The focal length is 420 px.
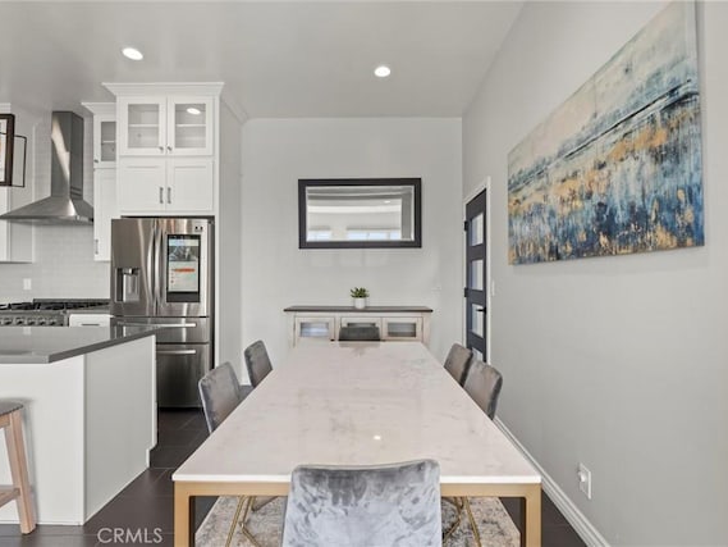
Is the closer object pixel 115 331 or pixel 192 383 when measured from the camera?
pixel 115 331

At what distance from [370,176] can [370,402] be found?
3420 mm

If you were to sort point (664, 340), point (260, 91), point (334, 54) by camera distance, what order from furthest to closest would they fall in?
point (260, 91), point (334, 54), point (664, 340)

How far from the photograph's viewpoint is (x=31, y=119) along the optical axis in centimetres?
436

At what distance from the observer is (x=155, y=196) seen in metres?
3.80

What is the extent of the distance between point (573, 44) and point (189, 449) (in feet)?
11.0

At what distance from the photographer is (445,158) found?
4562 millimetres

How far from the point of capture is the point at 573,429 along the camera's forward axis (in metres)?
2.00

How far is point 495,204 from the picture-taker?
324 cm

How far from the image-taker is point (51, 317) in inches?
148

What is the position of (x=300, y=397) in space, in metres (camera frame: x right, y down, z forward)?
(-0.24, 0.47, 1.57)

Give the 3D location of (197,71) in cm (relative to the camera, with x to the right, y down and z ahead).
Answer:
(-140, -170, 349)

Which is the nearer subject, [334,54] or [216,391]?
[216,391]

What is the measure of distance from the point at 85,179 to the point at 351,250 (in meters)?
2.99

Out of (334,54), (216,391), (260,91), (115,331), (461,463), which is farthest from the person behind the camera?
(260,91)

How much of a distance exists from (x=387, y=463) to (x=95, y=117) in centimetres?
454

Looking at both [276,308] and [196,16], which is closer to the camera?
[196,16]

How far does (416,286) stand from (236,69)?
2.70 m

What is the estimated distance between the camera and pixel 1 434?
1.96 m

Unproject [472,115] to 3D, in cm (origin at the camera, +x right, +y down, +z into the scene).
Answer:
(105, -153, 406)

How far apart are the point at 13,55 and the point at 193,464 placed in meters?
3.86

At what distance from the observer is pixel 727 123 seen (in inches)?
43.4

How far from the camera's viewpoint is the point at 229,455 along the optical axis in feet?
3.54
